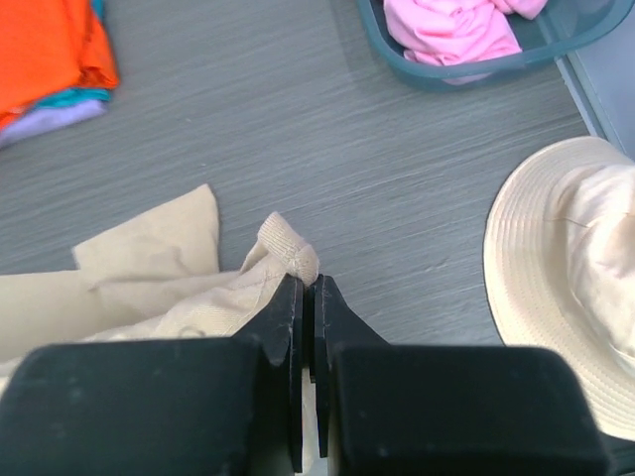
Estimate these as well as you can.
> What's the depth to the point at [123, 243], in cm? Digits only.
44.1
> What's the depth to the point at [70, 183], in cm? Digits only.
47.5
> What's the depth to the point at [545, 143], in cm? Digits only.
41.0
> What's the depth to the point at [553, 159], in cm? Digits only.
38.5
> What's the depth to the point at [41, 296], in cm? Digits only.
43.3
